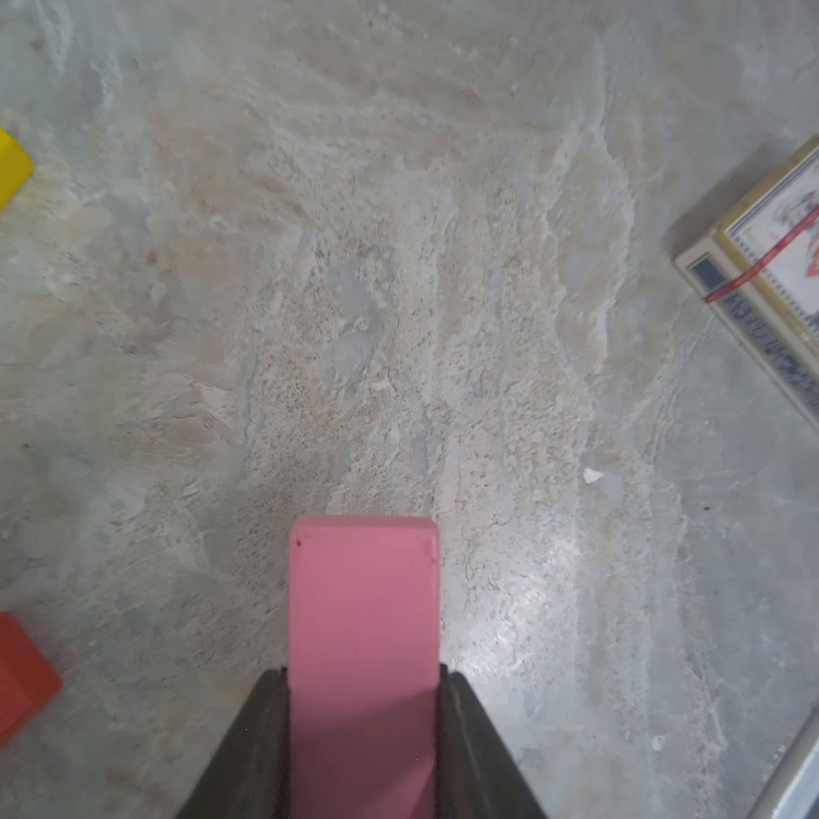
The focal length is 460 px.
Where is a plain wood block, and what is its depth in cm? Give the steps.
Pixel: (352, 777)
Edge pixels: (289, 668), (439, 668)
Size in pixels = 439 - 289 = 150 px
Actual size ≈ 2.6 cm
Depth = focal length * actual size / size in pixels = 460 * 2.6 / 150 = 8.0 cm
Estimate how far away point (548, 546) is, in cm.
15.0
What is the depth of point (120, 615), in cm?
13.9
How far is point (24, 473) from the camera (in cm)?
14.3
